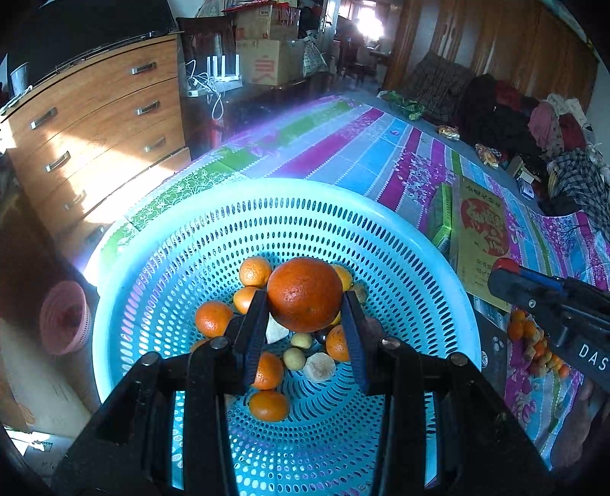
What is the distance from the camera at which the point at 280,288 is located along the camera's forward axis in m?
0.11

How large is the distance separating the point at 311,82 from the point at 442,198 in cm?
177.5

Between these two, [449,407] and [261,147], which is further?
[261,147]

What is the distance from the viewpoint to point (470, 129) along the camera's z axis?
1.15 meters

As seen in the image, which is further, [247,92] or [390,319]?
[247,92]

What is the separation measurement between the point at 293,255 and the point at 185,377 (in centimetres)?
26.1

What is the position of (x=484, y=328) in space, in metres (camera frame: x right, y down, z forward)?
(0.226, 0.106, 0.207)

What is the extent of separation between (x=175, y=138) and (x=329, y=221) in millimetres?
972

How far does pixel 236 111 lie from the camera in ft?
3.50

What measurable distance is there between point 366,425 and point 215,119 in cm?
127.6

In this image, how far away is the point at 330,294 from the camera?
10.9cm

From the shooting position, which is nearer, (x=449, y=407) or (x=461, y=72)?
(x=449, y=407)

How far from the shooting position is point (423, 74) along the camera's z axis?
130.5 cm

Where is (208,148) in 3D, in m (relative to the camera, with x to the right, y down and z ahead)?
(-0.529, -0.537, 1.192)

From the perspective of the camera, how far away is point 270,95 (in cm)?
121.5

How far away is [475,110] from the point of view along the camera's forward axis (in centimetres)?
105.3

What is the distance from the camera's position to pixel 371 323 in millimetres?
88

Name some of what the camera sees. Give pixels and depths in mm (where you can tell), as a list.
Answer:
- light blue perforated basket [427,244]: 240 mm
- pink basket [65,317]
- red circle [480,237]: 282 mm
